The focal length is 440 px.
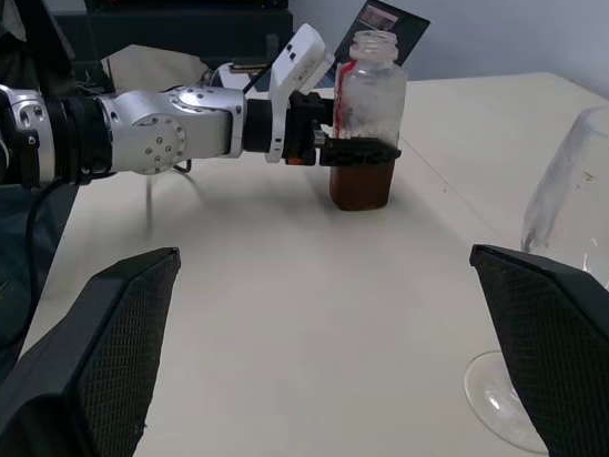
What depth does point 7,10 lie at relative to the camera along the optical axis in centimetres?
103.8

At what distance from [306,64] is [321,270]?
0.574 feet

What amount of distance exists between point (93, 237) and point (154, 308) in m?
0.340

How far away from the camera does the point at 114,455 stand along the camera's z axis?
0.065m

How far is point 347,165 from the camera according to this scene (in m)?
0.410

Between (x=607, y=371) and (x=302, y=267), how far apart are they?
307mm

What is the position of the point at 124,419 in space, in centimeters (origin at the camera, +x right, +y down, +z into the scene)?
(-2.9, 3.1, 6.9)

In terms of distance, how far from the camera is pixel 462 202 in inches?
18.33

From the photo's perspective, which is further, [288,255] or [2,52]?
[2,52]

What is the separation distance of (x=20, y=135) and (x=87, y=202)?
0.459ft

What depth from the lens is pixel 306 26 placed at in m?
0.386

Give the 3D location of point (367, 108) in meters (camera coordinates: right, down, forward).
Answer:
(0.056, -0.106, 0.387)

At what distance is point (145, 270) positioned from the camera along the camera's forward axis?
8.1 cm

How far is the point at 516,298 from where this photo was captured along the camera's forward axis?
0.088m

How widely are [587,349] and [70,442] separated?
76 millimetres

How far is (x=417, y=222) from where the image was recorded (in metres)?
0.432

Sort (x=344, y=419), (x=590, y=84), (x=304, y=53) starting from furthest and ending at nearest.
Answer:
(x=590, y=84)
(x=304, y=53)
(x=344, y=419)

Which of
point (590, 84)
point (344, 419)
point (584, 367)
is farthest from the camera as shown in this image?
point (590, 84)

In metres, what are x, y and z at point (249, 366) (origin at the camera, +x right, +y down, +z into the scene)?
(-0.037, 0.091, 0.288)

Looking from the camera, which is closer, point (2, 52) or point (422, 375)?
point (422, 375)

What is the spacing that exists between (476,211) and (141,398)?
0.431m

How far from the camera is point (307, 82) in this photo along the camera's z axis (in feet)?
1.271

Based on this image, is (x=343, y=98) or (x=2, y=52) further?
(x=2, y=52)
